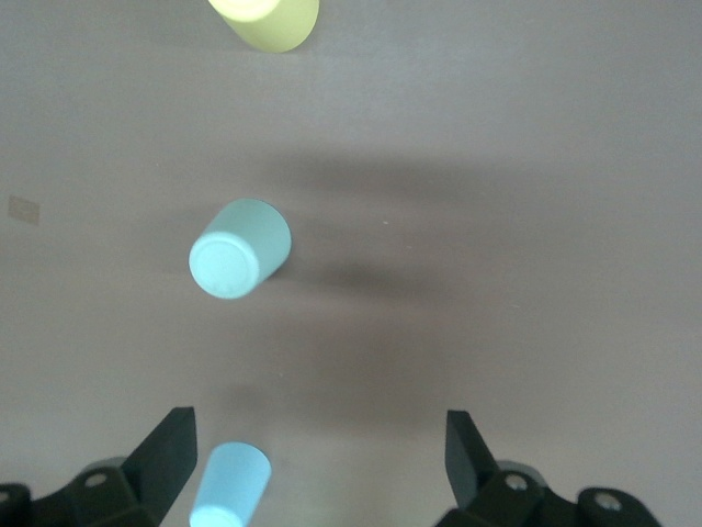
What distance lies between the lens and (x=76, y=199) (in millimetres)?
405

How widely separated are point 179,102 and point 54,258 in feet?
0.697

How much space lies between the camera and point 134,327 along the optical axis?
0.452 meters

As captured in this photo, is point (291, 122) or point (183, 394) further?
point (183, 394)

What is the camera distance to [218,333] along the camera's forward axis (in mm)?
449

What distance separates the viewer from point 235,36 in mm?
349

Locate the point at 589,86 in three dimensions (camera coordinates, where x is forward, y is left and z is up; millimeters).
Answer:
(346, -194, 147)

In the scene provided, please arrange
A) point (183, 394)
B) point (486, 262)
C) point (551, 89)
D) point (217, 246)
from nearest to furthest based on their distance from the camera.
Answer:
point (217, 246) → point (551, 89) → point (486, 262) → point (183, 394)

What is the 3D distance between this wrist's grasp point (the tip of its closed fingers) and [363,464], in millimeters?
381

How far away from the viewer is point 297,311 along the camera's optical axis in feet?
1.426

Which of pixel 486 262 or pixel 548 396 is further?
pixel 548 396

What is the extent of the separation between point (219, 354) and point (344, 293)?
0.155 m

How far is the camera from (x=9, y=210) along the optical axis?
16.27 inches

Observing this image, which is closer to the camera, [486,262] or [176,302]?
[486,262]

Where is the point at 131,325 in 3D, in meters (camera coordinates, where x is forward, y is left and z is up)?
(0.451, 0.238, -0.064)

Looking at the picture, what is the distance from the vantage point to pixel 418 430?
18.84 inches

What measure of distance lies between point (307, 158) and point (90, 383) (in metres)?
0.362

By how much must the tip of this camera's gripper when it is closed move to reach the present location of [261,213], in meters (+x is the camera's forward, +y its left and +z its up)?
(0.215, 0.071, 0.106)

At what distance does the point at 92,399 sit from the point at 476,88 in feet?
1.721

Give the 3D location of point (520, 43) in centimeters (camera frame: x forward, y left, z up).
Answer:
(33.8, -13.4, 17.8)

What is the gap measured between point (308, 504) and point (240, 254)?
1.211 feet

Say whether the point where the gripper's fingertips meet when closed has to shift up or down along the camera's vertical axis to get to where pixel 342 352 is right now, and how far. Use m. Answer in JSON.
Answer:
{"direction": "down", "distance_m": 0.033}

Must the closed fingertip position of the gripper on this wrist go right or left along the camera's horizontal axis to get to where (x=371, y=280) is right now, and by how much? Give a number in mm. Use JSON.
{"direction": "right", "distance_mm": 28}

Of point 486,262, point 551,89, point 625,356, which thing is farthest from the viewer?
point 625,356

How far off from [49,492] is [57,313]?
0.269 meters

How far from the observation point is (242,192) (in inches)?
15.56

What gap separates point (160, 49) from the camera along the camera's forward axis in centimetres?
35.5
